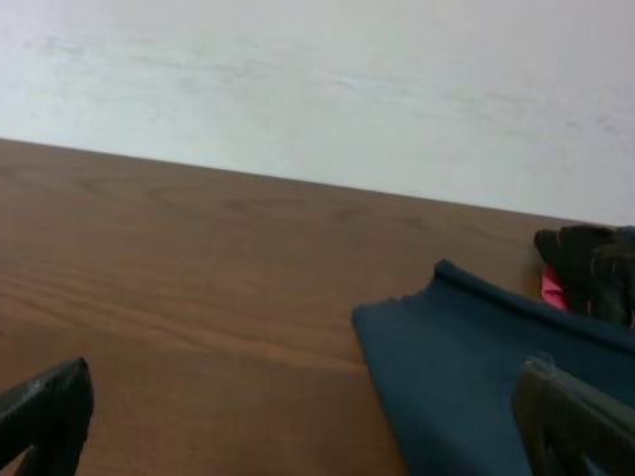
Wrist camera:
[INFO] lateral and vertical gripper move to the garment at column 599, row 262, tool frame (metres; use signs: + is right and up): (0.283, -0.120)
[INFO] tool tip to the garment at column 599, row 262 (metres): 0.421
